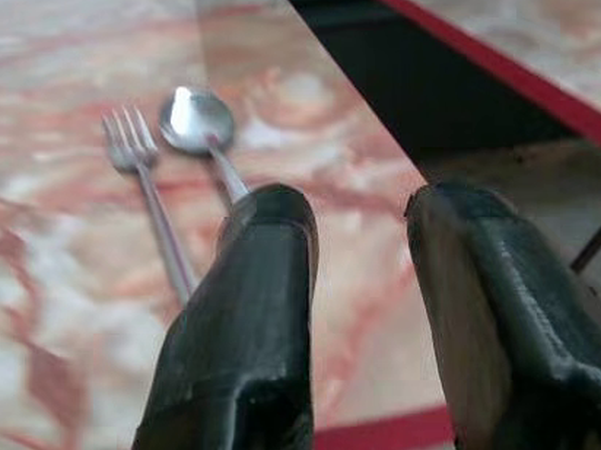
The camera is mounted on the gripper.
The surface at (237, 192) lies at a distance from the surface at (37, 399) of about 5.2 inches.
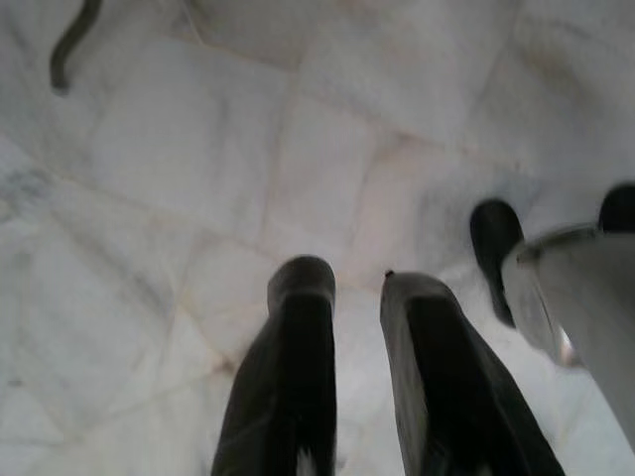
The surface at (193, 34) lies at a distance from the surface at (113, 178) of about 11.9 inches.
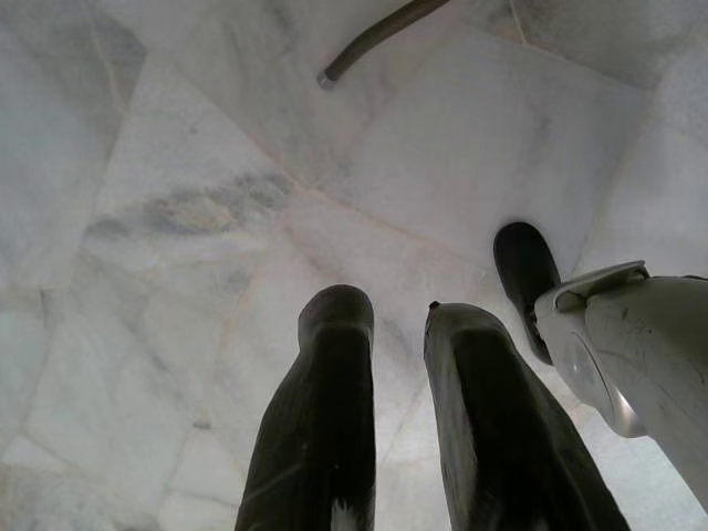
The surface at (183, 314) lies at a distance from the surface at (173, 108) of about 13.5 inches.
